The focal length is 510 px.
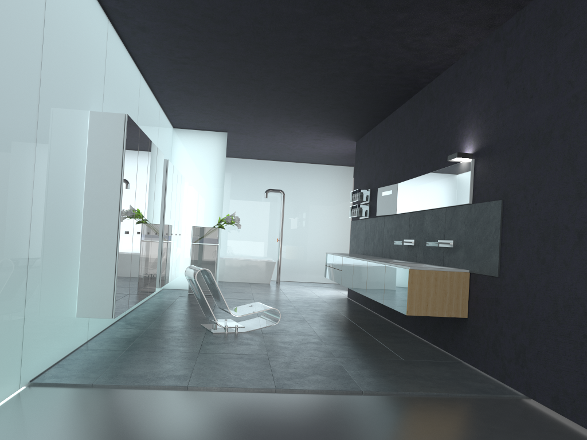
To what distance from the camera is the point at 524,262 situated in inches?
190

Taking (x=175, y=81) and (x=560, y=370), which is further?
(x=175, y=81)

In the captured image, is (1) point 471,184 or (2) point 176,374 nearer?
(2) point 176,374

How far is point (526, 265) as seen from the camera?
4799 mm

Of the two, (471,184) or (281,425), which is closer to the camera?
(281,425)

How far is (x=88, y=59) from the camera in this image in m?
5.31

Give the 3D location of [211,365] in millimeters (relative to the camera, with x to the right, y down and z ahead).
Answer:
(-828, 1360, 5150)

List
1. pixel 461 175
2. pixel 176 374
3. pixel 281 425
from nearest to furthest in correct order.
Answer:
pixel 281 425, pixel 176 374, pixel 461 175

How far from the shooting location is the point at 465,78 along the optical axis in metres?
6.40

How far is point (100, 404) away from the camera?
3.87 metres

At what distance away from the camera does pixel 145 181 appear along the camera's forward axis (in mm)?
6779

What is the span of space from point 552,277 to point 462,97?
9.68 feet

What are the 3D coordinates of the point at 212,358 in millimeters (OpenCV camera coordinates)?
(-868, 1363, 5441)

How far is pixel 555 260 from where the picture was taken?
437 cm

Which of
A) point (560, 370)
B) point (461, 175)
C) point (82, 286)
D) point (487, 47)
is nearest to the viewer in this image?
point (560, 370)

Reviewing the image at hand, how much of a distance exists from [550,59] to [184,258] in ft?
29.7

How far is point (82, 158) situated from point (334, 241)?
11494 millimetres

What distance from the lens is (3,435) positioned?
3205 mm

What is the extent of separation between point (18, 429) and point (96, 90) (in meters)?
3.72

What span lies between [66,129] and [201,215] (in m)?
7.21

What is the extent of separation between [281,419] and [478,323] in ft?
9.47

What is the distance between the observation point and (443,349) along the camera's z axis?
6546mm

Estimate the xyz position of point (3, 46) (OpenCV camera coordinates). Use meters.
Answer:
(-1.97, -1.25, 3.45)
